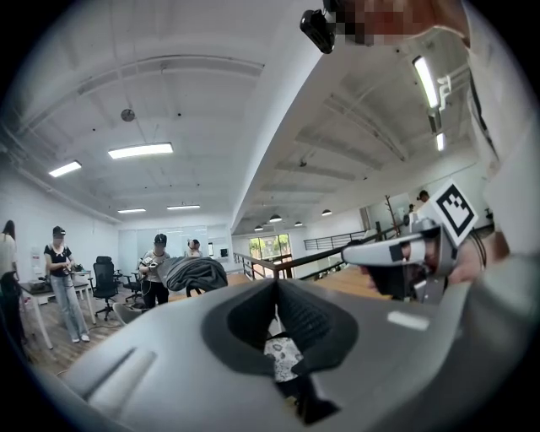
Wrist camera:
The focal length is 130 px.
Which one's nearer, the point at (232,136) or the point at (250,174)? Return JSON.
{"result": "point at (250,174)"}
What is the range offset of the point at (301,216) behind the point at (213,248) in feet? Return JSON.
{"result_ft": 6.9}
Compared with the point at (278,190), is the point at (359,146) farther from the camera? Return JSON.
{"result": false}
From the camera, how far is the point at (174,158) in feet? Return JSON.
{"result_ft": 8.6}
